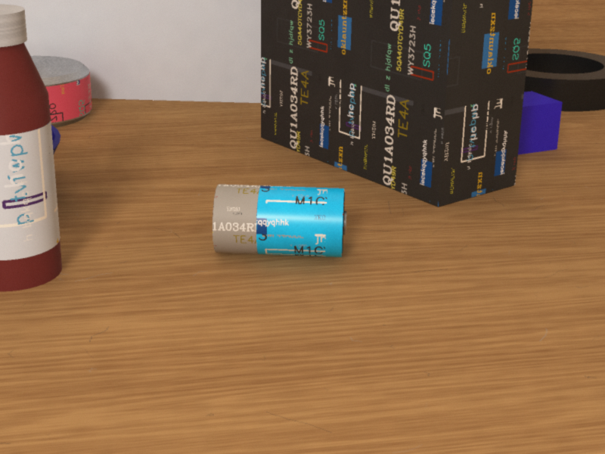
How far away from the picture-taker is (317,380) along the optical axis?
37.5 centimetres

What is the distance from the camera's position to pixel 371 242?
50.3 cm

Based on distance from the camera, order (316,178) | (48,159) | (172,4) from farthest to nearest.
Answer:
(172,4)
(316,178)
(48,159)

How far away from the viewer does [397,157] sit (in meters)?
0.568

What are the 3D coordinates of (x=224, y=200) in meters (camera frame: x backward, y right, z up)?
(-0.471, -0.036, 0.013)

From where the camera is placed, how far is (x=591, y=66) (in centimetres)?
81.1

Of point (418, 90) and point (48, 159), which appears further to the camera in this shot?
point (418, 90)

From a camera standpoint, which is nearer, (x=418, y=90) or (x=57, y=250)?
(x=57, y=250)

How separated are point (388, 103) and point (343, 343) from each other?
0.202 meters

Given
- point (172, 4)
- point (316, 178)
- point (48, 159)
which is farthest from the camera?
point (172, 4)

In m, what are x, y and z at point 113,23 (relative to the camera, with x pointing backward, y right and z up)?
(-0.744, -0.140, 0.150)

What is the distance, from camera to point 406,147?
1.840ft

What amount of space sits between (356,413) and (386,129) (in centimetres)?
24.9

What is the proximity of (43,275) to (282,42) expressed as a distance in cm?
24.9

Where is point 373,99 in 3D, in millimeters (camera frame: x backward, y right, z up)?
(-574, 41, 73)

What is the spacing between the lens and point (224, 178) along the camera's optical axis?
0.592m

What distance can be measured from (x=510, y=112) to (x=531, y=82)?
0.197m

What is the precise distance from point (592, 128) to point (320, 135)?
0.212 m

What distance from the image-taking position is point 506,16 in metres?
0.539

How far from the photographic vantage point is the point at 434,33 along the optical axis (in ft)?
1.723

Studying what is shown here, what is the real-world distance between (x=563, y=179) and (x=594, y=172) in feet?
0.087

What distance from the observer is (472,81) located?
538 mm
